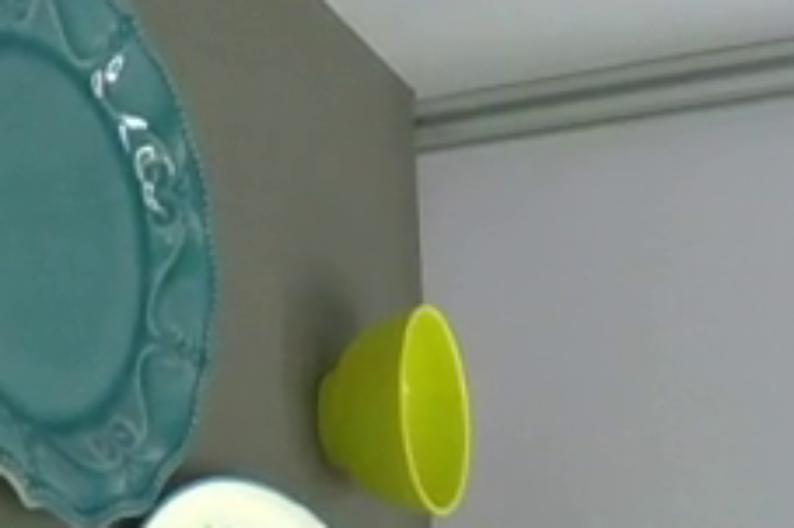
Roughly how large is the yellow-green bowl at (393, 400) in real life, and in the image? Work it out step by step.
True span ≈ 9.5 cm
Edges: (395, 316), (395, 501)
Span in the image = 501 - 316 = 185 px
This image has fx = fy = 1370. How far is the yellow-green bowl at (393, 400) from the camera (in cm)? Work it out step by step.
Distance from the camera = focal length × true span / span in the image = 1370 × 9.5 / 185 = 70.4 cm
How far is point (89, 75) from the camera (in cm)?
51.4
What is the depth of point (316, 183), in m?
0.743
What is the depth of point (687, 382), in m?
0.873
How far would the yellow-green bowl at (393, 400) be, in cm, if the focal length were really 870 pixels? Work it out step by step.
Distance from the camera = focal length × true span / span in the image = 870 × 9.5 / 185 = 44.7 cm
